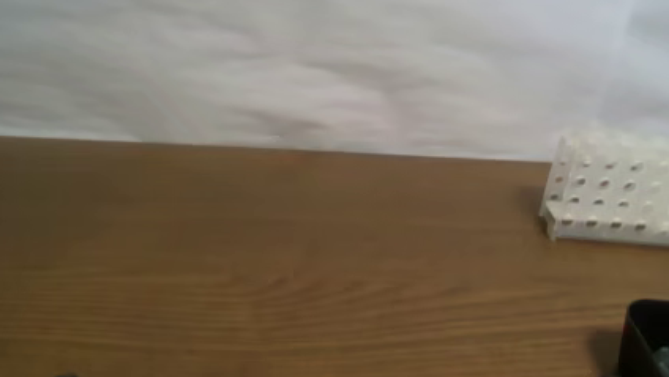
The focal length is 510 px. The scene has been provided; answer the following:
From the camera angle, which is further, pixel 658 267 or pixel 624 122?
pixel 624 122

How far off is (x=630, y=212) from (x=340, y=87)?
32.8 centimetres

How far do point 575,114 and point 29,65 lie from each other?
0.642 m

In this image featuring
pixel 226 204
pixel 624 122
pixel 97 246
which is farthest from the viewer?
pixel 624 122

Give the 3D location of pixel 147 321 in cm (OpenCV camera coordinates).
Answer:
(-13.2, 9.3, 35.4)

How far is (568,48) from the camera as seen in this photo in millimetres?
572

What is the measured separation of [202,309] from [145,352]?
51 millimetres

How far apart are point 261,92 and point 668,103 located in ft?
1.556

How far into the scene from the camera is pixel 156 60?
23.38 inches

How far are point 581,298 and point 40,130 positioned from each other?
630 millimetres

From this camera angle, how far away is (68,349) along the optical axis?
32.7 centimetres

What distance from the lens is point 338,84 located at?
0.600 m

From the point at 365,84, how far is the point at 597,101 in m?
0.271

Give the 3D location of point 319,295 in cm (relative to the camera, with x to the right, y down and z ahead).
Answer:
(-1.1, 8.2, 38.7)

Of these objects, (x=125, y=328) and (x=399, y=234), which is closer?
(x=125, y=328)

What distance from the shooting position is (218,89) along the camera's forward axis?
606 millimetres

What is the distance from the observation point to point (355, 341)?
34.4cm

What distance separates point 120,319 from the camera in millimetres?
355

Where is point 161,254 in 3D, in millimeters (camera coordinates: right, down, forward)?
(-145, 56, 425)

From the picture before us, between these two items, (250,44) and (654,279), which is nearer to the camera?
(654,279)

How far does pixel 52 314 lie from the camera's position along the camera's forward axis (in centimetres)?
35.5

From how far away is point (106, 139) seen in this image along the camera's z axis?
2.096ft

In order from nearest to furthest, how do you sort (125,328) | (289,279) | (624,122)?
(125,328) < (289,279) < (624,122)
